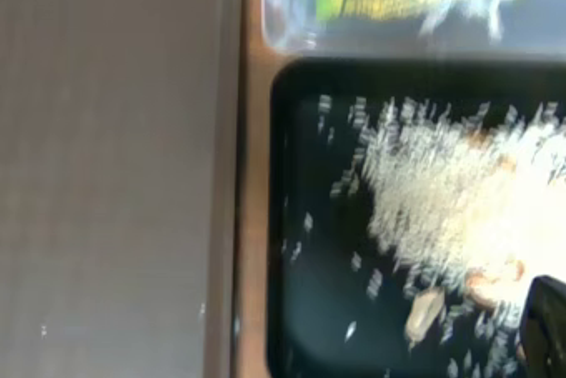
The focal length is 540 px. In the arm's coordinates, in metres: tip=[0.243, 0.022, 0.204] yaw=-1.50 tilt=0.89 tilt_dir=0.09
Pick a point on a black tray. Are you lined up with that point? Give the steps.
Black tray: pixel (358, 373)
Where the gripper would land if lowered vertically: (255, 375)
Offset right in the picture ≈ 0.054 m
Offset up in the picture ≈ 0.001 m
Picture right, in the arm's axes = (cos(yaw), sin(yaw)) = (cos(-1.50), sin(-1.50)) = (0.071, -0.997)
Picture up, in the arm's axes = (-sin(yaw), cos(yaw)) = (0.997, 0.071)
Move = offset right × picture right + offset up × picture up = 0.054 × (0.071, -0.997) + 0.001 × (0.997, 0.071) = (0.005, -0.054) m
Goal = tip + move = (0.243, 0.022) + (0.005, -0.054) = (0.248, -0.032) m
Length of the move = √(0.005² + (-0.054)²) = 0.054 m
Lined up (within 0.02 m)? 0.054 ≥ 0.02, so no
